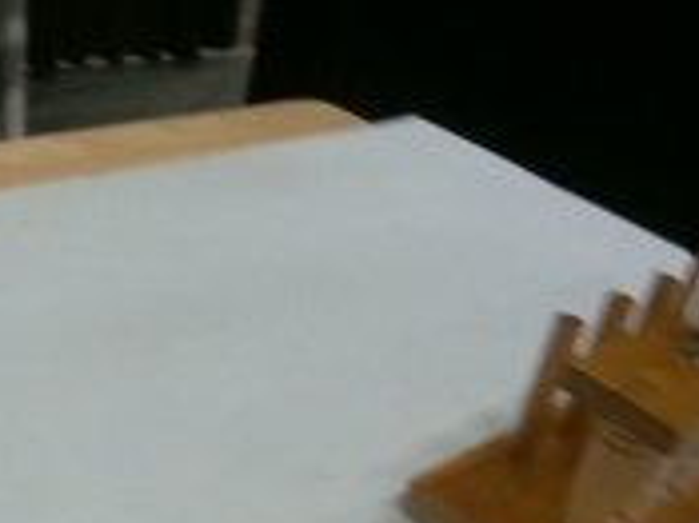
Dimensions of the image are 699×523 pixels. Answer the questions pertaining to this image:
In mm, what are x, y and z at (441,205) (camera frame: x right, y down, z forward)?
(53, -32, 535)

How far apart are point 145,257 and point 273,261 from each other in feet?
0.21

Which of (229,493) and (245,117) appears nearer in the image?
(229,493)

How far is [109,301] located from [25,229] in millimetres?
73

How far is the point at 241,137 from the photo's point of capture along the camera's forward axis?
61.8 centimetres

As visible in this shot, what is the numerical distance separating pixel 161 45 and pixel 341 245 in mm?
2271

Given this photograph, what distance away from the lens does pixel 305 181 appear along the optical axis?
1.723ft

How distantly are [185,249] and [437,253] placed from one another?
0.14 metres

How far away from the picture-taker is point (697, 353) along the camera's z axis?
0.26 meters

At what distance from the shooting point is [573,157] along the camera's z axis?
1145 millimetres

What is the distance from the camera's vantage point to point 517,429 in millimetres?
310

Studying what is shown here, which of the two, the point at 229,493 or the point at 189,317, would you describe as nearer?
the point at 229,493

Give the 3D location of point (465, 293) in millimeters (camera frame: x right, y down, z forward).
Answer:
(56, 17, 445)

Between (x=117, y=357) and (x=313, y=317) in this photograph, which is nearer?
(x=117, y=357)

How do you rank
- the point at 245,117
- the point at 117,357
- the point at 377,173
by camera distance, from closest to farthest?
1. the point at 117,357
2. the point at 377,173
3. the point at 245,117

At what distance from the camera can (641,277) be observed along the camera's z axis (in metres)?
0.50

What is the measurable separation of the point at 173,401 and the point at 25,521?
0.261ft

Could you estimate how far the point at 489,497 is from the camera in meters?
0.29

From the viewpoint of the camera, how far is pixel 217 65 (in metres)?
2.70

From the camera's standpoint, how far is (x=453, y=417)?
35.1cm

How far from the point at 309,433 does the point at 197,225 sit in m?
0.16

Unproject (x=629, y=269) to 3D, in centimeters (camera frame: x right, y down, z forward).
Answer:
(15.4, 0.6, 51.2)

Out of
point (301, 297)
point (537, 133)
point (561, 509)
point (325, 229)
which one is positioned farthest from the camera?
point (537, 133)
